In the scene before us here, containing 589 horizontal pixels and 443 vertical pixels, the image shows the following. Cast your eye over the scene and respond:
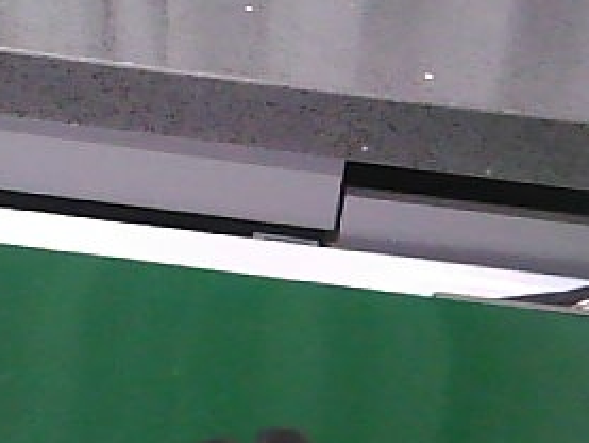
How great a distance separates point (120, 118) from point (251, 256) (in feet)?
0.35

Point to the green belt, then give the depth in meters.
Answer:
[101,363], 0.345 meters

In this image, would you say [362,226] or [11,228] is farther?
[362,226]

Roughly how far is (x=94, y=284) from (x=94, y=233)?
0.658ft

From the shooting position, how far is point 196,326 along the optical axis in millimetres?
374

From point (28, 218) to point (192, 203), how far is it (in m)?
0.09

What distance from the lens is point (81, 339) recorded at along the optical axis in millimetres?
357

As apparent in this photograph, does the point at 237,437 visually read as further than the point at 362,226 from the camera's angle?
No

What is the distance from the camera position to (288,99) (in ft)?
1.86

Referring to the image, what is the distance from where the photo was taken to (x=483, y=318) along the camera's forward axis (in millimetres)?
408

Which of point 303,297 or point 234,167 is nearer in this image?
point 303,297

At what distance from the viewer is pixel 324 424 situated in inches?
13.02

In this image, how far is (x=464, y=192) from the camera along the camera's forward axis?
2.010ft

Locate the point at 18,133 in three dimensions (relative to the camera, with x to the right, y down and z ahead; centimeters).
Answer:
(-15.7, -5.0, 58.9)

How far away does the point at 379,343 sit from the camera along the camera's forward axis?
14.95 inches

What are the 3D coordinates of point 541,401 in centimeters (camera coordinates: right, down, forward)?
(8.4, 6.1, 36.1)

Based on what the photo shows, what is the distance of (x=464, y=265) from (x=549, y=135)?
9.1cm

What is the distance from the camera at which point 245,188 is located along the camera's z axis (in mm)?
603
